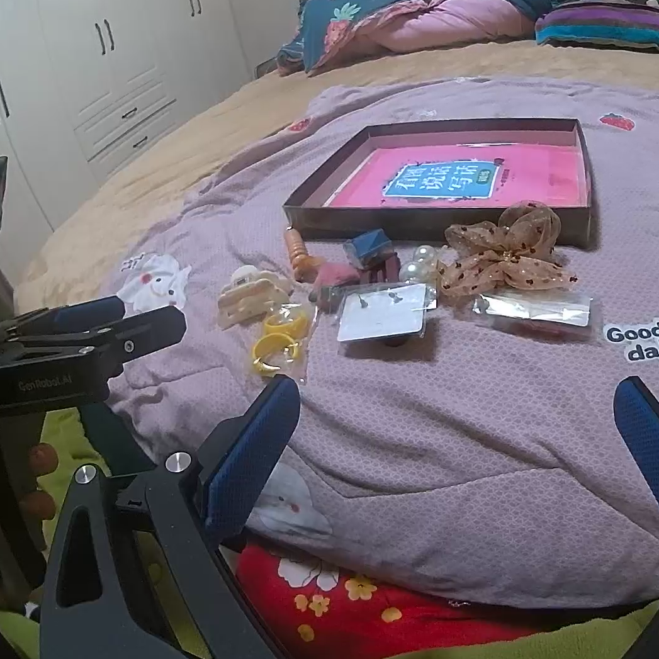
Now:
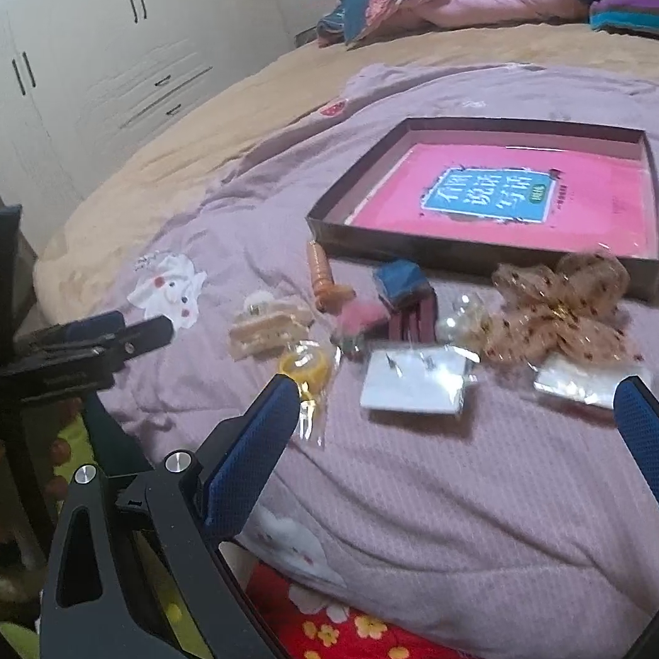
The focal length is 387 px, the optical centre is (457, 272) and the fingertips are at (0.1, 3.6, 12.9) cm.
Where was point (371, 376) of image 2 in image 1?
[345, 316]
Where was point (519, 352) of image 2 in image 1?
[471, 284]
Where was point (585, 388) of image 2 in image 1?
[530, 309]
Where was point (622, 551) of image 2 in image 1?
[584, 445]
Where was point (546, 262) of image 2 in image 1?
[489, 218]
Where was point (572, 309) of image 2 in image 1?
[514, 252]
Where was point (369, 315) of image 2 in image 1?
[342, 272]
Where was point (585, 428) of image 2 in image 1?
[534, 344]
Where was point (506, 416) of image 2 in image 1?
[464, 341]
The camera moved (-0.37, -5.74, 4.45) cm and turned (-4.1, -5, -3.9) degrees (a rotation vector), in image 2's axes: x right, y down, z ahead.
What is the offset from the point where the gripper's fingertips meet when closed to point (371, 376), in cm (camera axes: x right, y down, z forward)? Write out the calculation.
Match in image 1: (345, 316)
Lens distortion: small
Without the rotation = (345, 316) rotated by (4.1, 5, 3.9) degrees = (380, 281)
Shift in y = 281 - 376 = -95 px
Pixels from centre = 281 - 272 = 9 px
Depth = (focal length * move down - pixels from centre * move ahead) / shift = (387 * (-5.74) - 9 * 4.45) / (-95) = (-2221.38 - 40.05) / (-95) = -2261.43 / (-95) = 23.8 cm
Right of the camera: about -5.6 cm
Down from the camera: about 6.6 cm
From the fingertips = (right, down, depth) - fingertips = (-5.6, 6.6, 23.8) - (0.1, 3.6, 12.9) = (-5.7, 3.0, 10.9) cm
Would closing now pinch that exact spot? no
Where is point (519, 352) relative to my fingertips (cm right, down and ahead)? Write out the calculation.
Match in image 1: (471, 284)
Lens distortion: small
Without the rotation = (471, 284) rotated by (4.1, 5, 3.9) degrees = (505, 258)
Shift in y = 258 - 352 = -94 px
Pixels from centre = 258 - 272 = -14 px
Depth = (focal length * move down - pixels from centre * move ahead) / shift = (387 * (-5.74) - (-14) * 4.45) / (-94) = (-2221.38 - (-62.3)) / (-94) = -2159.08 / (-94) = 23.0 cm
Right of the camera = (x - centre x) * depth / focal length = (519 - 457) * 23.0 / 387 = 3.7 cm
Down from the camera = (y - centre y) * depth / focal length = (352 - 272) * 23.0 / 387 = 4.8 cm
From the fingertips = (right, down, depth) - fingertips = (3.7, 4.8, 23.0) - (0.1, 3.6, 12.9) = (3.6, 1.2, 10.1) cm
Would closing now pinch that exact spot? no
